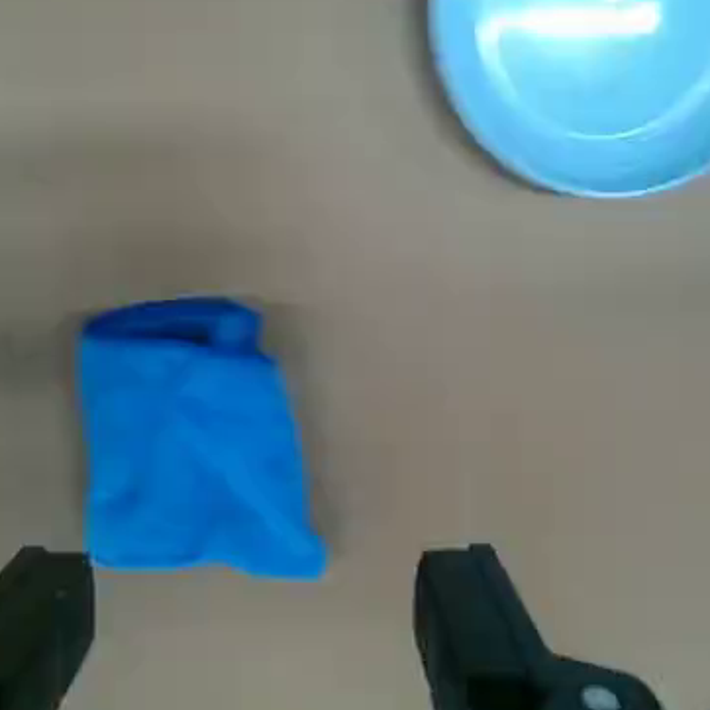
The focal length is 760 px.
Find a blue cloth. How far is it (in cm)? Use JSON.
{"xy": [193, 440], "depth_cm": 41.5}
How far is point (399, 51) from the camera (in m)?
0.40
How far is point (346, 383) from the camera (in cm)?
44.7
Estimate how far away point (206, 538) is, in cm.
44.1
